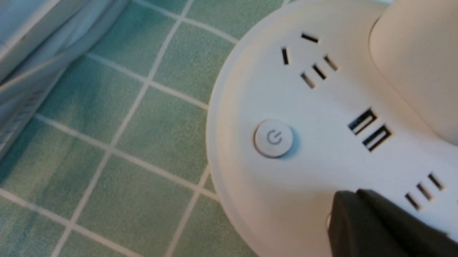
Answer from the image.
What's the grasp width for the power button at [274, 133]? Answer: About 1.5 centimeters, judging by the image.
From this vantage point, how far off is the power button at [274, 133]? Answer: Roughly 12.7 centimeters.
